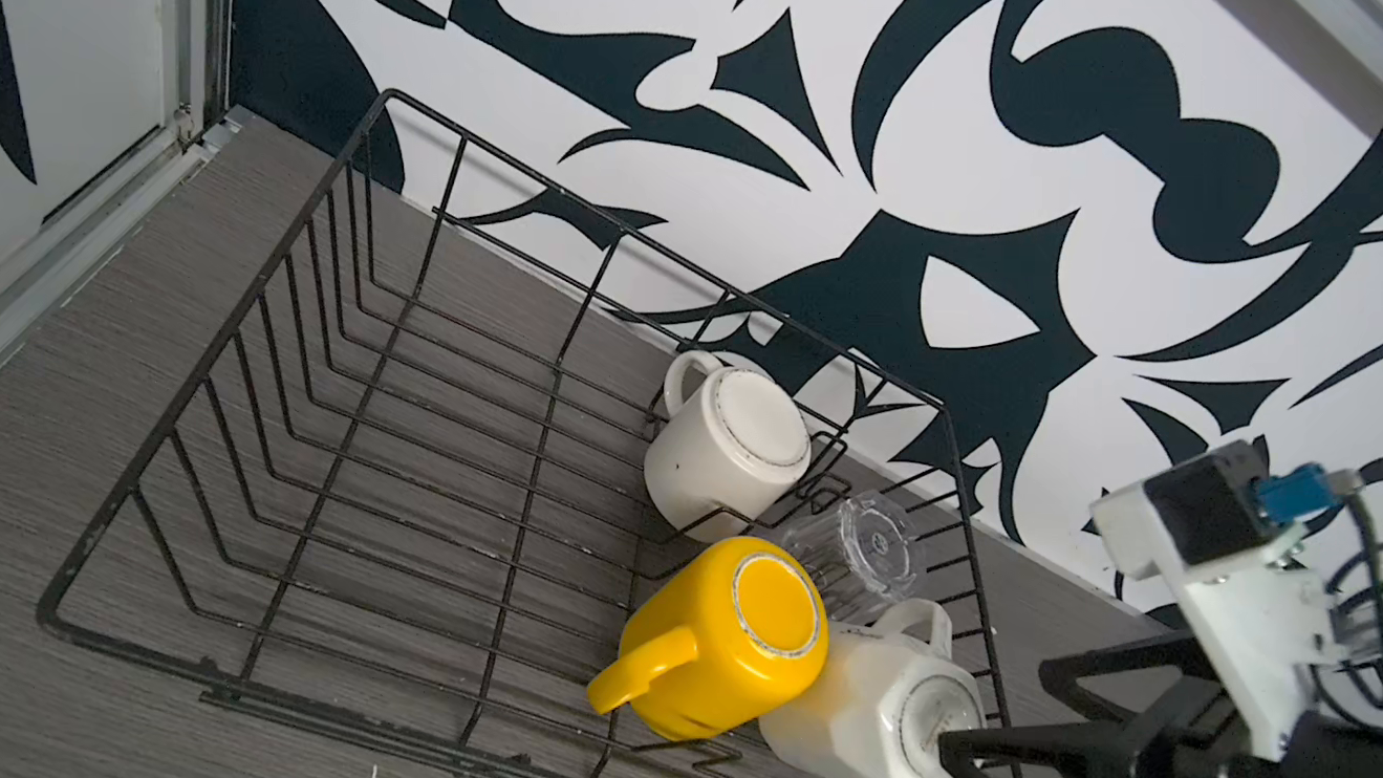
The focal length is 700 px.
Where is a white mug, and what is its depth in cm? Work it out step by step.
Pixel: (728, 453)
Edges: (691, 536), (756, 372)
Apparent size = sqrt((756 - 691)^2 + (536 - 372)^2) = 176 px
Actual size ≈ 10.7 cm
Distance from the camera = focal length * actual size / apparent size = 700 * 10.7 / 176 = 42.6 cm
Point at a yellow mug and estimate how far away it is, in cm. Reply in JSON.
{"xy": [728, 641], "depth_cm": 32.0}
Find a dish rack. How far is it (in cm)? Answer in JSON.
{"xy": [379, 540], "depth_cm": 39.2}
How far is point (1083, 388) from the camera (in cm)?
62.2
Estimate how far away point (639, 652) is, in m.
0.328
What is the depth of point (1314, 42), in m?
0.418
